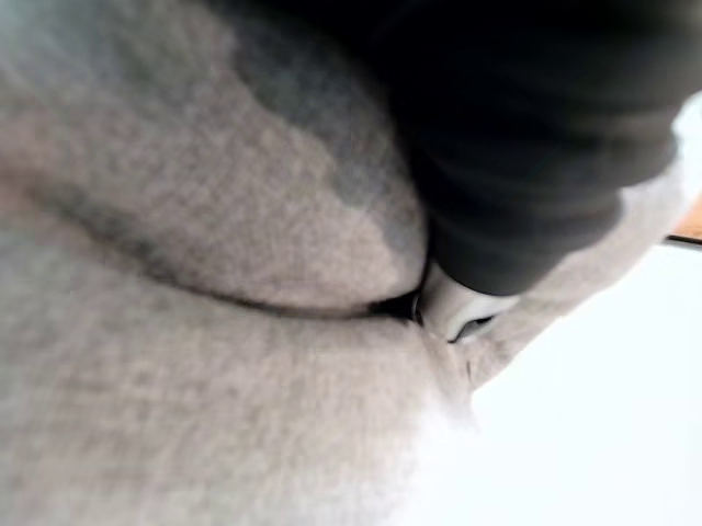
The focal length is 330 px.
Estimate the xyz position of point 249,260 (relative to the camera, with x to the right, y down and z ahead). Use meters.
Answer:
(-0.021, -0.002, 0.062)

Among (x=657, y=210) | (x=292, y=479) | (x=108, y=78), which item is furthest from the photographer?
(x=657, y=210)

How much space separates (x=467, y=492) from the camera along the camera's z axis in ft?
0.300

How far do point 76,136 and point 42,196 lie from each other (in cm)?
1.0

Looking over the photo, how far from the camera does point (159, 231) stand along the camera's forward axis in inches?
2.16

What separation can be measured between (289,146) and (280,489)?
0.220 feet

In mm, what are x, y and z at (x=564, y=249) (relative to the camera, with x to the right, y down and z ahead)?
(38, -4, 62)

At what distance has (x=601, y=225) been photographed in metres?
0.060

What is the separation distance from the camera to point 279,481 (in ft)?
0.223

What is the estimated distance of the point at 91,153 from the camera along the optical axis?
0.158ft

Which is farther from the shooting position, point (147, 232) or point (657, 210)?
point (657, 210)

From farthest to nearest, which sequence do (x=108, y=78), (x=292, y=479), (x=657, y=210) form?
(x=657, y=210)
(x=292, y=479)
(x=108, y=78)

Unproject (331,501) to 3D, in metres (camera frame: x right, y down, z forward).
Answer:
(-0.006, 0.050, 0.071)

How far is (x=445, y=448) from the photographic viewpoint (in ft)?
0.292

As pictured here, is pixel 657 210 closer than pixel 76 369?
No

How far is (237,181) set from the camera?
56 millimetres

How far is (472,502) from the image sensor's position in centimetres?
9.3

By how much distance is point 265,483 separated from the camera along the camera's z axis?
0.066 metres

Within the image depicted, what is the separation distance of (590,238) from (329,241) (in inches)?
1.92

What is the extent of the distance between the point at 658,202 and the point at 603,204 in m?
0.057

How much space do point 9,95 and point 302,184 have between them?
0.040 metres

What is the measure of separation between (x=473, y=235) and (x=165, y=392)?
0.191 feet
